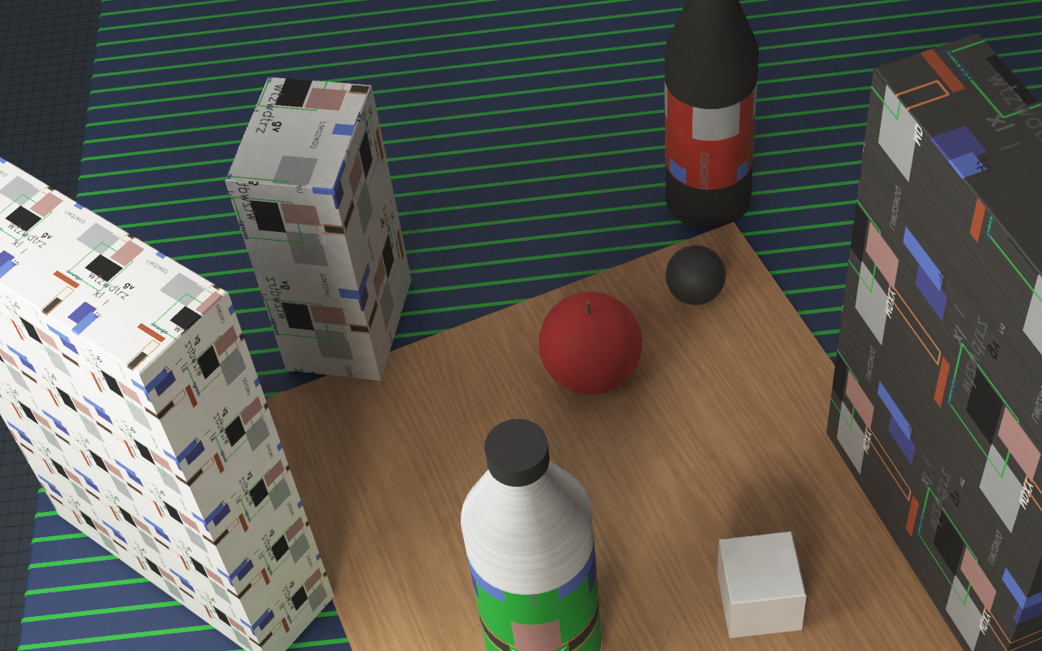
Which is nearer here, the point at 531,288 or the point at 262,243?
the point at 262,243

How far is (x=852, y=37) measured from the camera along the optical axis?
3.977ft

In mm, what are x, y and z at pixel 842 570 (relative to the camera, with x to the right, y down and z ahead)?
(188, 143, 928)

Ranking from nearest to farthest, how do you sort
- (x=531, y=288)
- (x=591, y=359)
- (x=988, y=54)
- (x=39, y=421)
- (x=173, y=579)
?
(x=988, y=54) → (x=39, y=421) → (x=173, y=579) → (x=591, y=359) → (x=531, y=288)

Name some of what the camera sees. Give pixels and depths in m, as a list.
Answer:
- block (761, 584): 0.879 m
- box (321, 225): 0.924 m

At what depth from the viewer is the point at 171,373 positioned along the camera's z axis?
0.71 metres

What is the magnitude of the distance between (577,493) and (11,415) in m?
0.33

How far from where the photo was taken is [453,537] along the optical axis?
96.2 centimetres

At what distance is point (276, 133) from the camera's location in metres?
0.93

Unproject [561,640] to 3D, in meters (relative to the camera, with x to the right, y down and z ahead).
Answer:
(0.021, 0.166, 0.836)

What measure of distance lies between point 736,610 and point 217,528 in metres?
0.29

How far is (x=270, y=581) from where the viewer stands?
2.858 ft

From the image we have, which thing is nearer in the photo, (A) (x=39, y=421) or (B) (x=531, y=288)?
(A) (x=39, y=421)

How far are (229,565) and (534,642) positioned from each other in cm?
16.4

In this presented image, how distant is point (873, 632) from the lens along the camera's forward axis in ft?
2.96

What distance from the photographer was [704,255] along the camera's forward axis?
1.03 metres

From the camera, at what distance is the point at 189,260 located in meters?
1.12

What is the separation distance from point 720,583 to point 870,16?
0.52m
